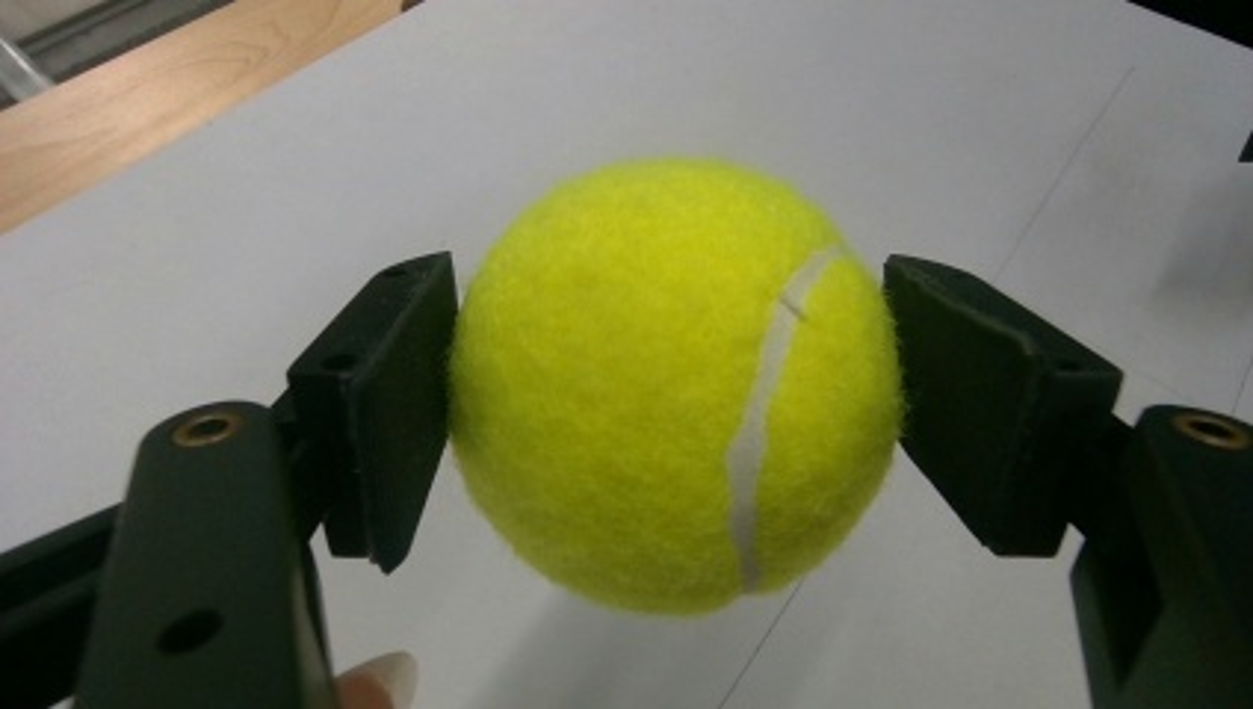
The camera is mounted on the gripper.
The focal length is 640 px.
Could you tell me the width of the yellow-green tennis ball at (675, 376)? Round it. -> 0.07 metres
